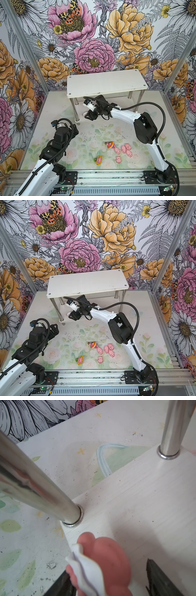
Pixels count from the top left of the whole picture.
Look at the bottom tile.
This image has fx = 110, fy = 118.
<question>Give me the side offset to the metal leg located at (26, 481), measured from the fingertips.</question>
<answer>left: 2.2 inches</answer>
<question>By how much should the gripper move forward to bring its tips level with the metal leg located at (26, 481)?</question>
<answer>0.4 inches</answer>
